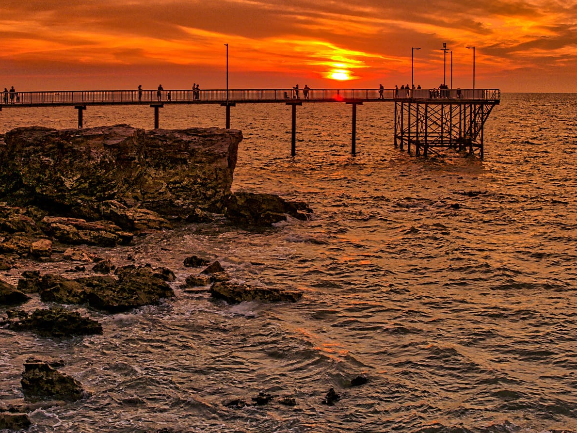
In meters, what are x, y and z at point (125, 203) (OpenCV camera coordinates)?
(-9.31, -0.72, 39.11)

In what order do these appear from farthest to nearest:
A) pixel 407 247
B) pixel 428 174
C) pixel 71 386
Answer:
pixel 428 174
pixel 407 247
pixel 71 386

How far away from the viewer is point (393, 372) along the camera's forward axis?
61.1ft

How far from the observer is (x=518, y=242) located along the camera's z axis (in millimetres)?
36146

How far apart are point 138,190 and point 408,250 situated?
16447 mm

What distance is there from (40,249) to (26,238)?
2.66m

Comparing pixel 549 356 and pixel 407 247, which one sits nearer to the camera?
pixel 549 356

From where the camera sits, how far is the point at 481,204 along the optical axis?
158ft

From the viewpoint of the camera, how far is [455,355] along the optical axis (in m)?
20.0

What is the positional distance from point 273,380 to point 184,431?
3.47 meters

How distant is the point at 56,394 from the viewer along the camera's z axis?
15.8 m

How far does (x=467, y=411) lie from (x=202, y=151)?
29717 mm

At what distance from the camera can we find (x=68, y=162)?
39173mm

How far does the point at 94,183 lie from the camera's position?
39361mm

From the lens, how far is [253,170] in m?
64.8

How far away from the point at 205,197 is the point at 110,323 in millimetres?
20739

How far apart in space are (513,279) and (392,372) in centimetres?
1190

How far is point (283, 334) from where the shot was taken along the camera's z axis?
20993mm

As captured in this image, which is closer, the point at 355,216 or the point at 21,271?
the point at 21,271

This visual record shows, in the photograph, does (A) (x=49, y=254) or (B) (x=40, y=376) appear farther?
(A) (x=49, y=254)

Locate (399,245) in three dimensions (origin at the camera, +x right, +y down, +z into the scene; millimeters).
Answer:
(5332, 1389, 34507)

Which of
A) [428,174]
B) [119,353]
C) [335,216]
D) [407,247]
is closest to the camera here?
[119,353]

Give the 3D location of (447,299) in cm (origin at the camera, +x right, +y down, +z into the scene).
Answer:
(563, 294, 2567)
